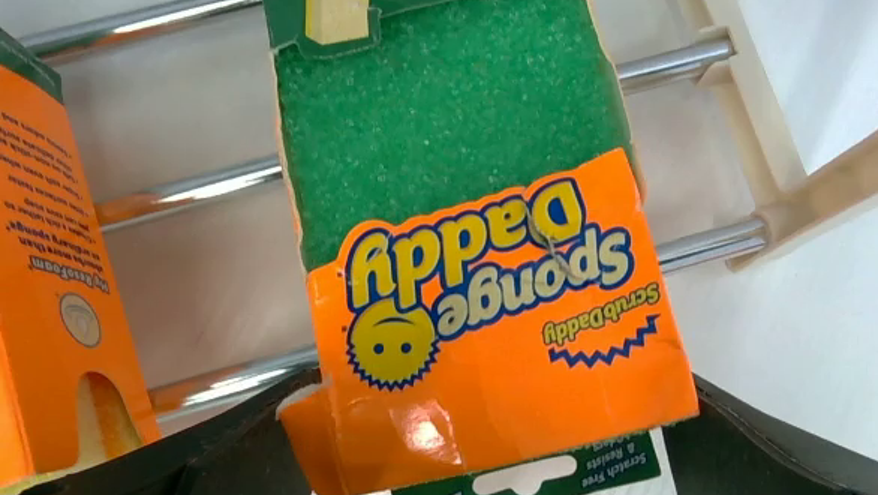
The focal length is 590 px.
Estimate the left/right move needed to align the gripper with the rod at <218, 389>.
Left: 0.074 metres

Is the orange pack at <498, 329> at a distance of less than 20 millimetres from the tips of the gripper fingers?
No

